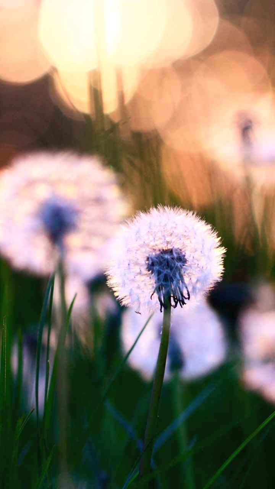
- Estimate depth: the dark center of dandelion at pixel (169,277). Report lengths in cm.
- 28.9 centimetres.
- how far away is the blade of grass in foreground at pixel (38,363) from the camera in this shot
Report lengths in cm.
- 28.6 centimetres.
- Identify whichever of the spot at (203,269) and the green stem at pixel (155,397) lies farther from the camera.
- The spot at (203,269).
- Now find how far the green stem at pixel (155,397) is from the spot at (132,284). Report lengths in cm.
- 5.6 centimetres.
